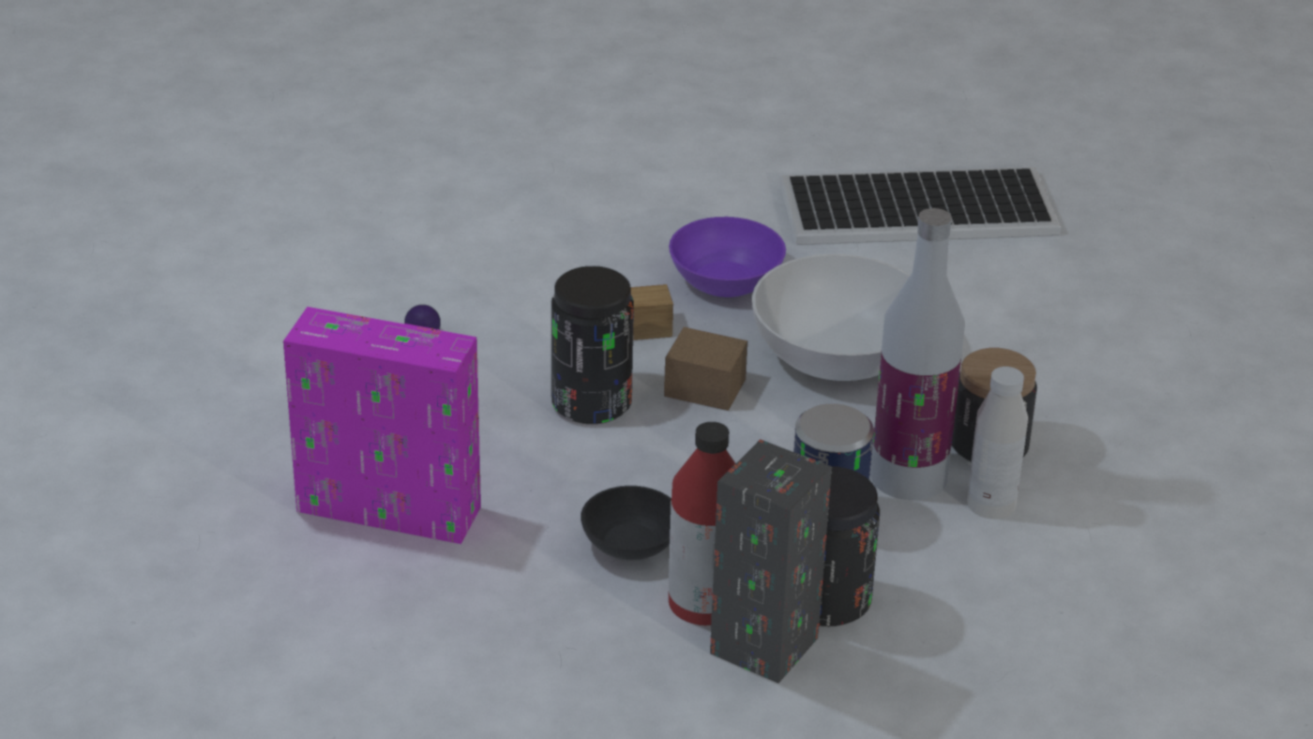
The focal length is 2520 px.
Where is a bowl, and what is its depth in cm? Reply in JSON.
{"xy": [827, 313], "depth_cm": 268.0}
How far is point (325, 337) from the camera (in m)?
2.297
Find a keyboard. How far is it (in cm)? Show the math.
Position in the image: (913, 191)
Opposite edges: (787, 210), (1049, 200)
Span in pixels = √((1049 - 787)² + (210 - 200)²) = 262 px
True span ≈ 30.1 cm
Distance = focal length · true span / span in pixels = 2520 · 30.1 / 262 = 289.5 cm
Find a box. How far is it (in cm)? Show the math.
Position in the image: (705, 369)
Opposite edges: (665, 359), (746, 377)
Span in pixels = √((746 - 665)² + (377 - 359)²) = 83 px
True span ≈ 8.7 cm
Distance = focal length · true span / span in pixels = 2520 · 8.7 / 83 = 264.1 cm
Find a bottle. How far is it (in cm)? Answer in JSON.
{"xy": [998, 446], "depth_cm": 237.3}
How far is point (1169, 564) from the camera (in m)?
2.375
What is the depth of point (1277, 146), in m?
3.011
